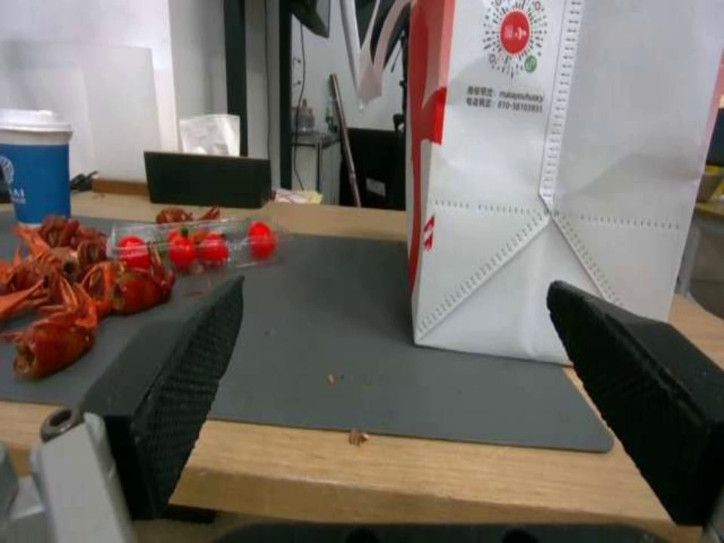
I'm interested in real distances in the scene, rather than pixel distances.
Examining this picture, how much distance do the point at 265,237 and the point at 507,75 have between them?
33.4 centimetres

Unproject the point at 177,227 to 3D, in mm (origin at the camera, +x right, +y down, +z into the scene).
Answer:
(-234, -41, 452)

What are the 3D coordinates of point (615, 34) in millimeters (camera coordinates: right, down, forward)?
(172, -122, 247)

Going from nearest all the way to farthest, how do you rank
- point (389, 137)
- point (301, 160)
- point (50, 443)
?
point (50, 443), point (301, 160), point (389, 137)

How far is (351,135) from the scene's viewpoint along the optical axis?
284.0 cm

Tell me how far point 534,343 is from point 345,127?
2.549m

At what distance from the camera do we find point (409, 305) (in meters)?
0.393

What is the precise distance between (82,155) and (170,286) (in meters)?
0.695

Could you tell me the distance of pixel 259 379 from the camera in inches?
10.38

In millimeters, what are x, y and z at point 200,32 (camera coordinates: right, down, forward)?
(-401, -436, 875)

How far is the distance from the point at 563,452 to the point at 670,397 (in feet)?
0.550

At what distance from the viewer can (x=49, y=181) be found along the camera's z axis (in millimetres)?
488

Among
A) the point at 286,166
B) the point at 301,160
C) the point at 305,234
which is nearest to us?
the point at 305,234

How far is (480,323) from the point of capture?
0.305 meters

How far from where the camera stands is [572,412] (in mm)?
251

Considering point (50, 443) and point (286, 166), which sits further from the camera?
point (286, 166)

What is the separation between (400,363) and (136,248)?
284 millimetres

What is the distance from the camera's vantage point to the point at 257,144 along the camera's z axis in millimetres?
1146

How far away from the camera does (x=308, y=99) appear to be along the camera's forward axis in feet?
8.879

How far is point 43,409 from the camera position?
22.6cm

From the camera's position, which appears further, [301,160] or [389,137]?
[389,137]

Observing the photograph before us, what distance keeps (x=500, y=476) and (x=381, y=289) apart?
23.8 cm
